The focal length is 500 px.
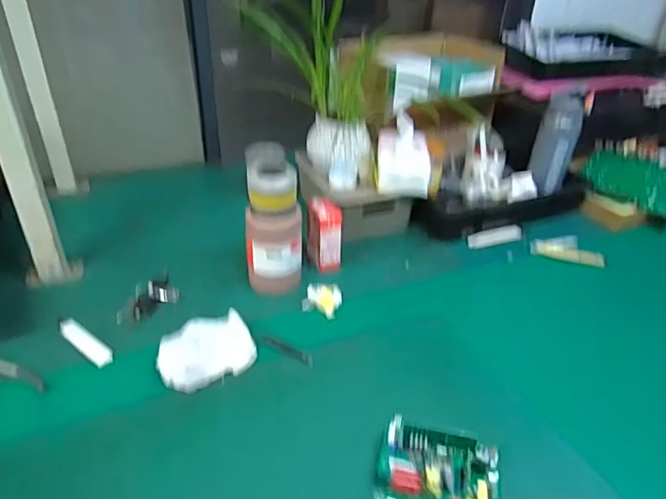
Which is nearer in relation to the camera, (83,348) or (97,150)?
(83,348)

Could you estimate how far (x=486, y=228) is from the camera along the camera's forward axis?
1.008 meters

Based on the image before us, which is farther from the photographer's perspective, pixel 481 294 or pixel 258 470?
pixel 481 294

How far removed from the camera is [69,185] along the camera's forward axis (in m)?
1.074

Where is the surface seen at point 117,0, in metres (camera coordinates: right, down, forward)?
(-0.965, -1.114, 2.215)

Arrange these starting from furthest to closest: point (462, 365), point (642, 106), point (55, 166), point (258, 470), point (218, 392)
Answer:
point (642, 106), point (55, 166), point (462, 365), point (218, 392), point (258, 470)

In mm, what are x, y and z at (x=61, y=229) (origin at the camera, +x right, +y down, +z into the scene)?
(-535, -39, 972)

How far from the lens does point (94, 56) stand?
2242 millimetres

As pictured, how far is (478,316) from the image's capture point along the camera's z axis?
32.39 inches

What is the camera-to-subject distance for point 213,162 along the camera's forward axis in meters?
1.277

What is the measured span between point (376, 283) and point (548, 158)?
0.462 meters

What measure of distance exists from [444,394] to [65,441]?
464 mm

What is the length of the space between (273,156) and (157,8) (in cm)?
174.1

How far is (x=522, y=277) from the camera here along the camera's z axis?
2.944ft

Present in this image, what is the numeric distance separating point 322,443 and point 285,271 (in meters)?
0.282

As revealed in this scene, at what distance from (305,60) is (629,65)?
32.74 inches

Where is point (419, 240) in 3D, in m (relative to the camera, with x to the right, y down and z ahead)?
(0.164, -0.017, 0.969)

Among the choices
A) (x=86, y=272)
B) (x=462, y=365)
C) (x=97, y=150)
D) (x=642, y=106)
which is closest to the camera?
(x=462, y=365)

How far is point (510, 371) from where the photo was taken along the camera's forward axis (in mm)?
748

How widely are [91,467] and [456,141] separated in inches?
36.08

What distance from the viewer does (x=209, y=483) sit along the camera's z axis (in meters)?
0.558

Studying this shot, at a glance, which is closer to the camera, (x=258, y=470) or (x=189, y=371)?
(x=258, y=470)

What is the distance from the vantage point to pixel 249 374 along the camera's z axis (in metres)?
0.671
